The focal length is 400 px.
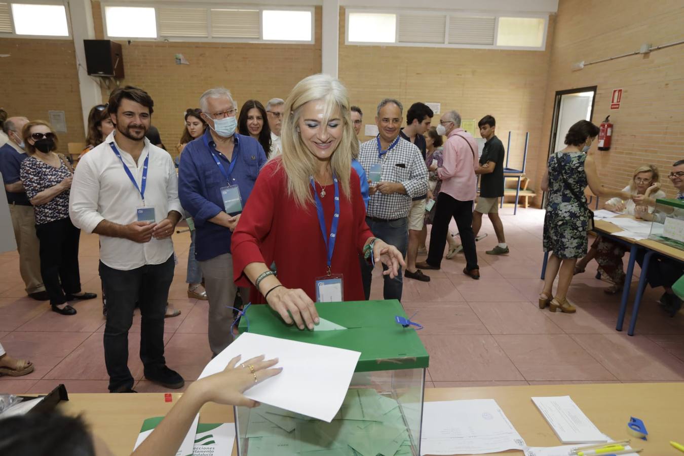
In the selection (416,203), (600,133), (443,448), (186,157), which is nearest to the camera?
(443,448)

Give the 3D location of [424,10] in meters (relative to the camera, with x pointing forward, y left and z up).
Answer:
(8.56, -1.77, 4.67)

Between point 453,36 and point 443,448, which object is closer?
point 443,448

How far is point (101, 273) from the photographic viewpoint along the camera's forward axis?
2.34 metres

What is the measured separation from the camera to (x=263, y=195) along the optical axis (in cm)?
141

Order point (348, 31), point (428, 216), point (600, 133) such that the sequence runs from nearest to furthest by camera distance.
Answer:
point (428, 216)
point (600, 133)
point (348, 31)

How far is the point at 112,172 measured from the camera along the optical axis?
7.23 ft

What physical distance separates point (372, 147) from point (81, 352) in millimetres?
2782

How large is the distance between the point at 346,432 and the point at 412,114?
384cm

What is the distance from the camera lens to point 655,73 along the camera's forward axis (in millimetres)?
5875

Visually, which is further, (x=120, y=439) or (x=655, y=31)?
(x=655, y=31)

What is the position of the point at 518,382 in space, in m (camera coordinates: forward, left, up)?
(2.81, -1.24, -1.09)

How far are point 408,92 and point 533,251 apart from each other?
4.73m

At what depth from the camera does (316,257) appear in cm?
151

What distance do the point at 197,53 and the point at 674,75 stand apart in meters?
8.55

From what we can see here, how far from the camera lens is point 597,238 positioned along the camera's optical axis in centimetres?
444

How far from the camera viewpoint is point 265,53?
877 centimetres

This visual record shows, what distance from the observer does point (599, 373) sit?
9.62ft

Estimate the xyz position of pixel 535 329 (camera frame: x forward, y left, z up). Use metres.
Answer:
(3.58, -1.73, -0.91)

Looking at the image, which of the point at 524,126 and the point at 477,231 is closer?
the point at 477,231

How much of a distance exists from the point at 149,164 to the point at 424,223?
345 centimetres

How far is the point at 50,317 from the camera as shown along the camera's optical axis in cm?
361

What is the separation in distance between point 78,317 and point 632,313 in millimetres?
4915
